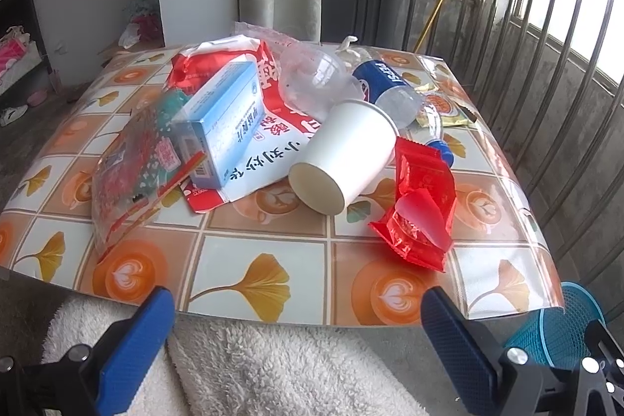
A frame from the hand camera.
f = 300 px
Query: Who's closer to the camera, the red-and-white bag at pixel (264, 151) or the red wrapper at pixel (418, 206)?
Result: The red wrapper.
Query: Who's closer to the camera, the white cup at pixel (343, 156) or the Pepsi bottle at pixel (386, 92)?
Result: The white cup.
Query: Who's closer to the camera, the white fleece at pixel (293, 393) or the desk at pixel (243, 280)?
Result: The white fleece.
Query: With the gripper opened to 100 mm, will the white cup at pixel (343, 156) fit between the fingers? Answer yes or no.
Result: Yes.
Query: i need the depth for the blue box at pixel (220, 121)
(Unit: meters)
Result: 0.231 m.
